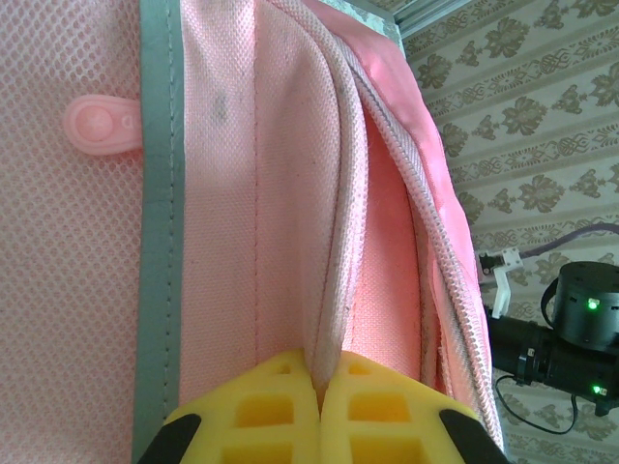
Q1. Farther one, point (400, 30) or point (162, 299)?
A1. point (400, 30)

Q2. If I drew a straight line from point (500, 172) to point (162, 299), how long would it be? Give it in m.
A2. approx. 0.730 meters

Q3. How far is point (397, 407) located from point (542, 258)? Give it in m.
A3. approx. 0.729 meters

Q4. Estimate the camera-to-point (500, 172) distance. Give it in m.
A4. approx. 0.701 meters

